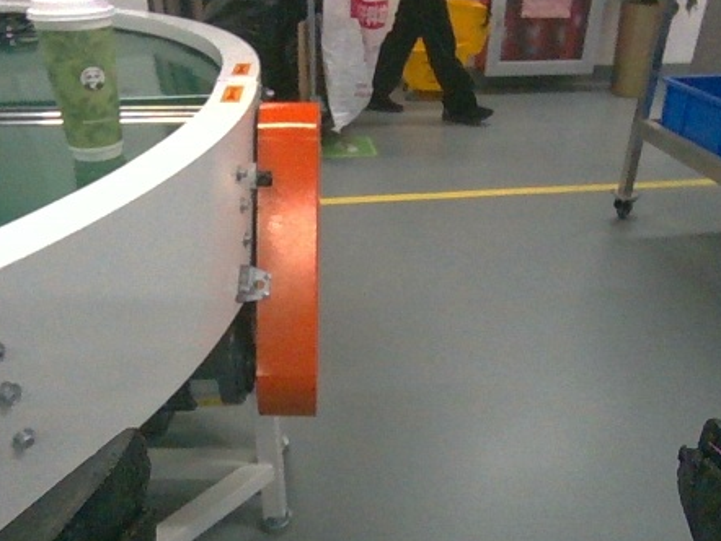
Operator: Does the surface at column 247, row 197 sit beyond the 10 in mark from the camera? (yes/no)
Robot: yes
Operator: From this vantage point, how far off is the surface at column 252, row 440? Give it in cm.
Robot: Approximately 131.8 cm.
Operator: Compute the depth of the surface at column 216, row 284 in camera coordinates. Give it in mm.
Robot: Depth: 787 mm.
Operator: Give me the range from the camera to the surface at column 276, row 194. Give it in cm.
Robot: It's about 90.2 cm away.
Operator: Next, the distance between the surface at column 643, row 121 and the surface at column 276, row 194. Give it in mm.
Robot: Best guess: 1863 mm.
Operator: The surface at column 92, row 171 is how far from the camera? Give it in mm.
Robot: Its depth is about 758 mm.
